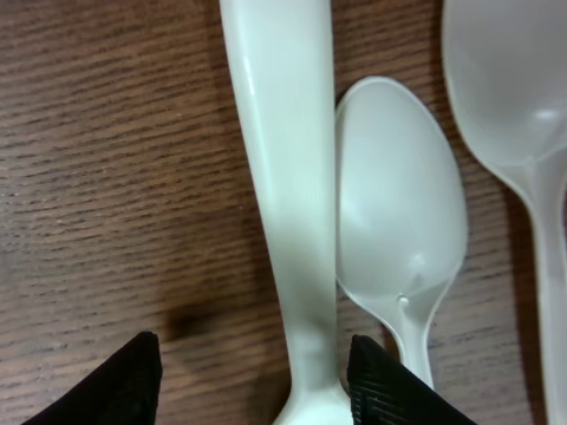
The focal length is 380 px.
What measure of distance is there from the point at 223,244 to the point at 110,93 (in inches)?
1.73

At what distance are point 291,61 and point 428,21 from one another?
34 mm

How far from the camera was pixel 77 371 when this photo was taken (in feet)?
0.324

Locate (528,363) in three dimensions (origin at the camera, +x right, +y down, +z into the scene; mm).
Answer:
(75, 47, 124)

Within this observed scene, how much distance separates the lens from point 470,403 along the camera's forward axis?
0.408 feet

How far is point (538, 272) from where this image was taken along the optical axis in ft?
0.373

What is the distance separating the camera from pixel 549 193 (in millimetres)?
104

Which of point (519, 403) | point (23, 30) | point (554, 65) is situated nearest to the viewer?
point (23, 30)

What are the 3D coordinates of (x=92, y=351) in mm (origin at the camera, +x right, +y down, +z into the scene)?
(-51, 37, 98)

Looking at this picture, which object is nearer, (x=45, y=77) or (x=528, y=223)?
(x=45, y=77)

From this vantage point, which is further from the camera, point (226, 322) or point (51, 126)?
point (226, 322)

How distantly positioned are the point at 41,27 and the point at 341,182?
7.5cm

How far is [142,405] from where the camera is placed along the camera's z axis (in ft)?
0.262

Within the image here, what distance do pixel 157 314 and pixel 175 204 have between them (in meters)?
0.030

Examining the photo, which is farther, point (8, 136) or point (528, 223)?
point (528, 223)

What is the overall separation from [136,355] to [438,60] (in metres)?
0.095

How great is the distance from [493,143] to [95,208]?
0.098 metres

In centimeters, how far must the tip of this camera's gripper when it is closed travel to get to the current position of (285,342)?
1.5

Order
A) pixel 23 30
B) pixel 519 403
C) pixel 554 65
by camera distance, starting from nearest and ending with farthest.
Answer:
pixel 23 30, pixel 554 65, pixel 519 403

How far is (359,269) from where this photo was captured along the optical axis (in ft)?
0.334

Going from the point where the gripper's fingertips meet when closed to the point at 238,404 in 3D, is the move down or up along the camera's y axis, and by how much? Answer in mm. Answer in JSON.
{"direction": "down", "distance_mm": 21}

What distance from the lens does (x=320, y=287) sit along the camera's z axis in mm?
99

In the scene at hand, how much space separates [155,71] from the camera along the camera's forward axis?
0.271 feet

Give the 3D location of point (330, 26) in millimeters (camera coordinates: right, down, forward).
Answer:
(10, -40, 84)

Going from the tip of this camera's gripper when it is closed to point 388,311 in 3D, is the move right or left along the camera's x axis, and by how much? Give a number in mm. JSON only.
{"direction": "right", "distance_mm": 36}

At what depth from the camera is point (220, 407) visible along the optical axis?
0.110m

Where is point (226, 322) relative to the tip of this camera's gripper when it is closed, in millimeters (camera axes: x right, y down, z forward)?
(-8, -5, 8)
